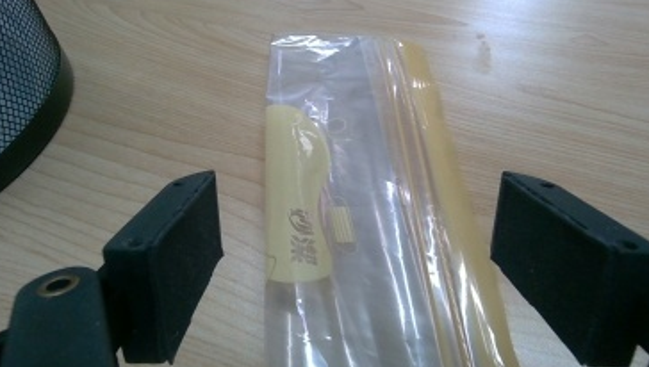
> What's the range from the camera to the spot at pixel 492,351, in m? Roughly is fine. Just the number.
0.14
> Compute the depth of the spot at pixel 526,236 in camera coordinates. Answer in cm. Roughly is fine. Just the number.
9
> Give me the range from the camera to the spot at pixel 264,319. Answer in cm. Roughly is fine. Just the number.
15
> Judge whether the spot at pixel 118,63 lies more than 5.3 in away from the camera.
Yes.
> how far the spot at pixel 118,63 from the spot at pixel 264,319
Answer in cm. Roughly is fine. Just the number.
20
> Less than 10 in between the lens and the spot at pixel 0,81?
Yes.
